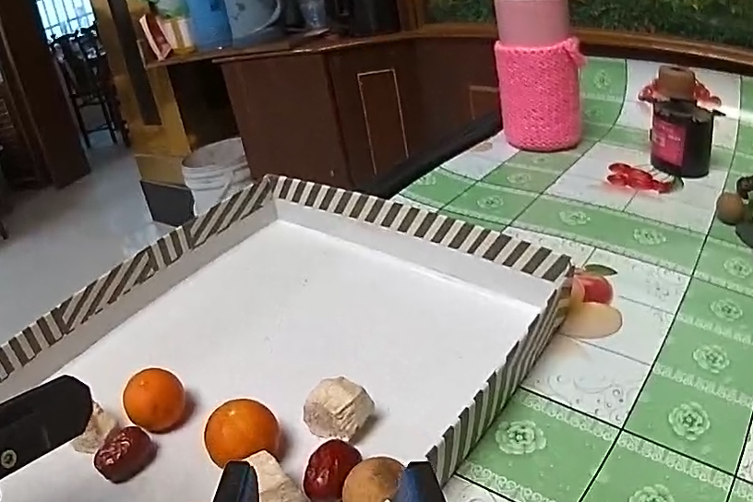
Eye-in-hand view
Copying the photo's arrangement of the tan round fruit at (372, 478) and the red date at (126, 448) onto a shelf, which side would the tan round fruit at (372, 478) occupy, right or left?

Right.

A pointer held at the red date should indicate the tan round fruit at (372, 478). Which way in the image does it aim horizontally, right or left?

Right.

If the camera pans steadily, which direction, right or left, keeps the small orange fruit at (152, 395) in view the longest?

Left.

